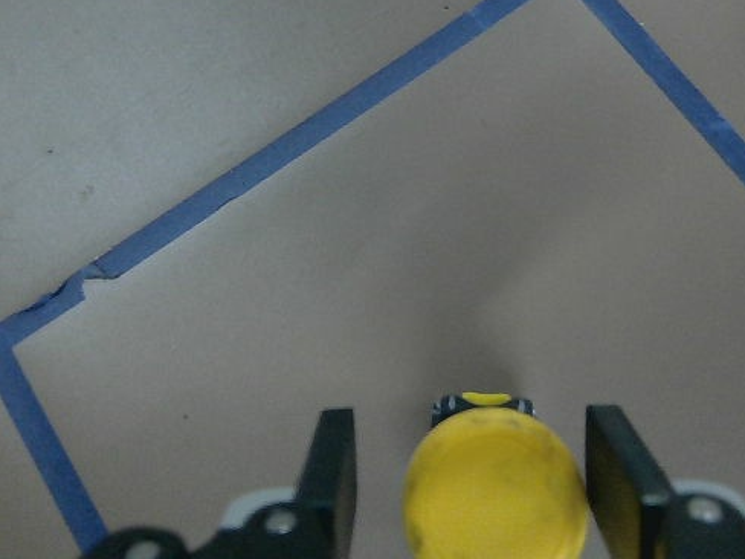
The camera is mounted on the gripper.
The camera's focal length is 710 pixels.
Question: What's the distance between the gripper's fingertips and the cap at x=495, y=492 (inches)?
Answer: 0.8 in

